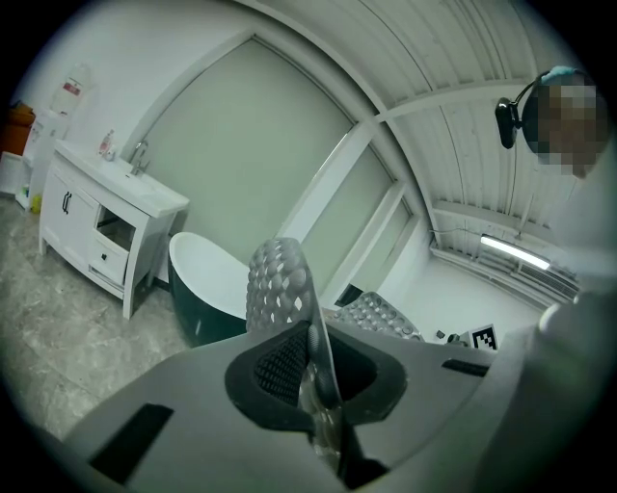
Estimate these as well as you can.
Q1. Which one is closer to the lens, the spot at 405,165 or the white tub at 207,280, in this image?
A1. The white tub at 207,280

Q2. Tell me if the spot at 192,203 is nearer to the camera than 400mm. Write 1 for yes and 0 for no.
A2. 0

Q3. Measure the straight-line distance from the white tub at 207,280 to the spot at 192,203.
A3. 67.4cm

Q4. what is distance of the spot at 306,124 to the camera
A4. 120.0cm

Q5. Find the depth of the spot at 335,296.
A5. 184.9cm

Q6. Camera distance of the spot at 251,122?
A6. 100.2cm

